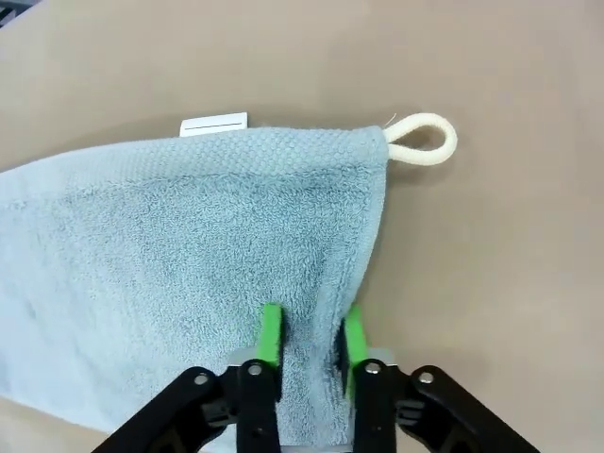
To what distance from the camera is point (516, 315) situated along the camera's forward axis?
0.484 feet

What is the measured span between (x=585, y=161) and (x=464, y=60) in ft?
0.266

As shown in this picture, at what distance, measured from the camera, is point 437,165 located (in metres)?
0.136

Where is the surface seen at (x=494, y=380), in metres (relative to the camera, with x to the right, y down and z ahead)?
(0.106, 0.082, 0.157)

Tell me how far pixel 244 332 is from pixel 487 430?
0.356 feet

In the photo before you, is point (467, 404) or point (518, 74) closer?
point (467, 404)

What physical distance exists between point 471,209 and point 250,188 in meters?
0.096

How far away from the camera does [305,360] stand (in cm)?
14.6

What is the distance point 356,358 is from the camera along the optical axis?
10.6 centimetres

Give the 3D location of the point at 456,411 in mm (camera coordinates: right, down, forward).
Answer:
(41, 48, 77)

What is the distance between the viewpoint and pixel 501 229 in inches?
5.48

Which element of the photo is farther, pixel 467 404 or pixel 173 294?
pixel 173 294

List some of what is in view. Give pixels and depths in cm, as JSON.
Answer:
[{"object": "white label", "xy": [214, 124], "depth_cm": 13.8}]

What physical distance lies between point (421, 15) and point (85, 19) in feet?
0.568

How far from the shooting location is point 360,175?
12.7 centimetres

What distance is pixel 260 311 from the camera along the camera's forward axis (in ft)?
0.474

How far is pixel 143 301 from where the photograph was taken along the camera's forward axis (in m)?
0.151
